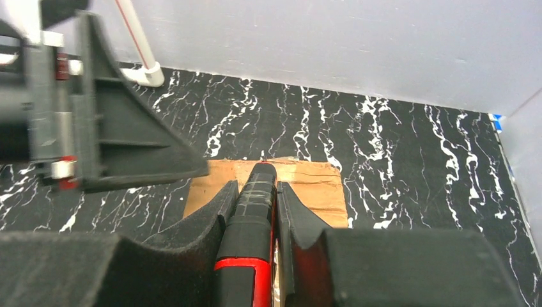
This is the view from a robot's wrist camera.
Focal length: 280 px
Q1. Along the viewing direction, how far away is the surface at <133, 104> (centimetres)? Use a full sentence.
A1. The depth of the surface at <133, 104> is 17.5 centimetres.

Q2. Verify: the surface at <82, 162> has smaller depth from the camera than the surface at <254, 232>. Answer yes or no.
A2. no

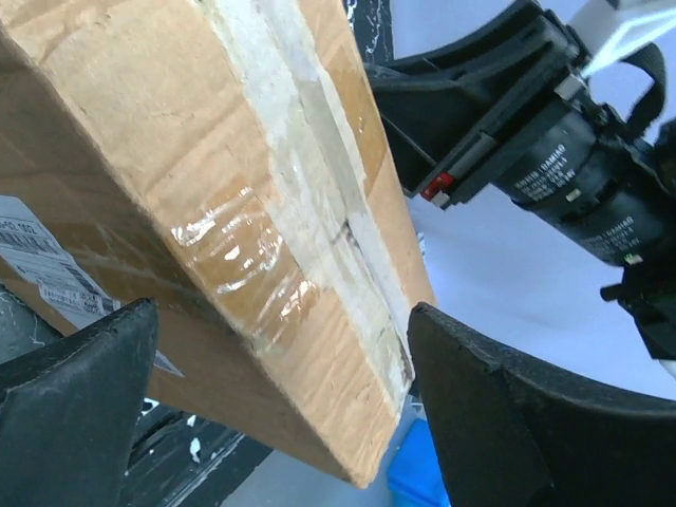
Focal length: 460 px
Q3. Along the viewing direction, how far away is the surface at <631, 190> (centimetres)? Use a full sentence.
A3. The depth of the surface at <631, 190> is 25.0 centimetres.

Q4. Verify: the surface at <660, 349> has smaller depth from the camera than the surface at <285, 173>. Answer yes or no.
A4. no

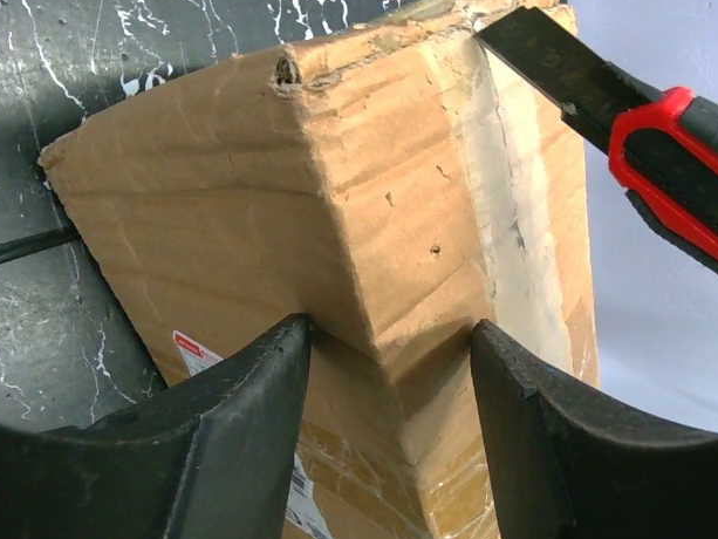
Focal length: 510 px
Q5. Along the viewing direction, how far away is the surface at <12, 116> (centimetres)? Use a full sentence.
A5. The depth of the surface at <12, 116> is 24.2 centimetres.

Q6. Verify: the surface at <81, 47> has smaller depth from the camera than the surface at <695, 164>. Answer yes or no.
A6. no

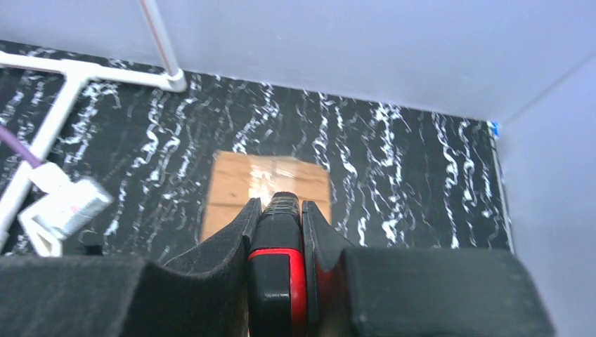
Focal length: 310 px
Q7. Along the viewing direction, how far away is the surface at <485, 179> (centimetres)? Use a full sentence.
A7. The depth of the surface at <485, 179> is 63.0 centimetres.

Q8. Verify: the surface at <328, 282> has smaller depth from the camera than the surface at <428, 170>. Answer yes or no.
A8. yes

